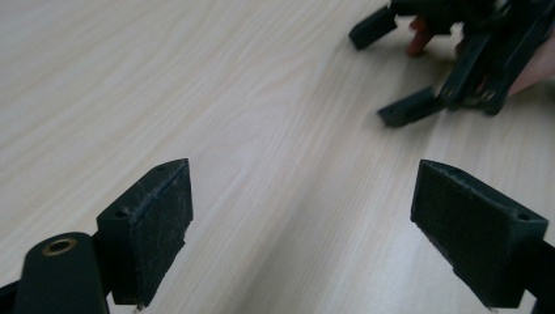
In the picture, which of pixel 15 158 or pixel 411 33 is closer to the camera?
pixel 15 158

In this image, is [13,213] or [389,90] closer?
[13,213]

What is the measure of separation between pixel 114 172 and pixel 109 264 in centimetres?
13.9

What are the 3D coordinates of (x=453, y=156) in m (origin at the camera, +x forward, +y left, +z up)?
(0.216, -0.134, 0.001)

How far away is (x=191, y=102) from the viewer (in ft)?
0.723

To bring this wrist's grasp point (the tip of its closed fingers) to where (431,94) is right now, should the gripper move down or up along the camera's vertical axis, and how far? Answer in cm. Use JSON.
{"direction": "up", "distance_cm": 5.0}

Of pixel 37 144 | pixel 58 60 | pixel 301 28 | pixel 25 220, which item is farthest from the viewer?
pixel 301 28

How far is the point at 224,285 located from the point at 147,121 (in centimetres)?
12.9

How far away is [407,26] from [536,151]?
6.52 inches

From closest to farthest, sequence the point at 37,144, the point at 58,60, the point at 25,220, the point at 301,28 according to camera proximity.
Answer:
1. the point at 25,220
2. the point at 37,144
3. the point at 58,60
4. the point at 301,28

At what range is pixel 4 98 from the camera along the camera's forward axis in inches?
8.19

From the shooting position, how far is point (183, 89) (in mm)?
227

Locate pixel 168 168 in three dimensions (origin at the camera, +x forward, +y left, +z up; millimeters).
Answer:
(88, 34, -3)

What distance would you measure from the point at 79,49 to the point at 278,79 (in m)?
0.171

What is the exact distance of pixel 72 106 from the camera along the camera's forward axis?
209mm

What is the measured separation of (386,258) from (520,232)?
0.392 feet

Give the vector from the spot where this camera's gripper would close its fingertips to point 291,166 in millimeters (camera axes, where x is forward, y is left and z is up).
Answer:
(86, 0, 1)

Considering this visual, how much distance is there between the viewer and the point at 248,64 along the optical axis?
0.813 feet

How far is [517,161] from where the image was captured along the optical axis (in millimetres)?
218

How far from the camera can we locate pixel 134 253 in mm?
65

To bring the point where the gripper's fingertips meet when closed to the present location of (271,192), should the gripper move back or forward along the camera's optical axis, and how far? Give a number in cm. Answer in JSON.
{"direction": "forward", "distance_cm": 7.5}

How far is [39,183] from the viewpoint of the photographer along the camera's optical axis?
0.583 feet

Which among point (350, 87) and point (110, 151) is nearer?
point (110, 151)

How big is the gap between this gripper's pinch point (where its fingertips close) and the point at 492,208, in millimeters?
62

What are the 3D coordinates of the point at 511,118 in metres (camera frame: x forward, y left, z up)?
(0.241, -0.200, 0.033)

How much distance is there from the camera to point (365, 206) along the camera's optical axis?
189 millimetres

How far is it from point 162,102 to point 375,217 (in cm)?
17.6
